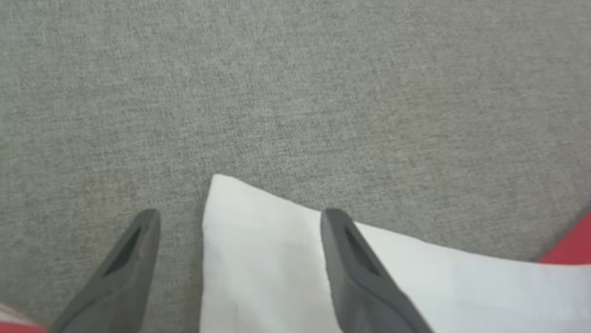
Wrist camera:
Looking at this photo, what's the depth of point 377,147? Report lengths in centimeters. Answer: 13.9 cm
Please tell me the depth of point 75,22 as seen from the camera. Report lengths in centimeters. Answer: 12.4 cm
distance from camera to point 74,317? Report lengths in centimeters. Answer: 6.6 cm
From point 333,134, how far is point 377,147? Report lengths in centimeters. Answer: 1.5 cm
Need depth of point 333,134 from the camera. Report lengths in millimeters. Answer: 136 mm
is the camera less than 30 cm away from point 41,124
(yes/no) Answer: Yes
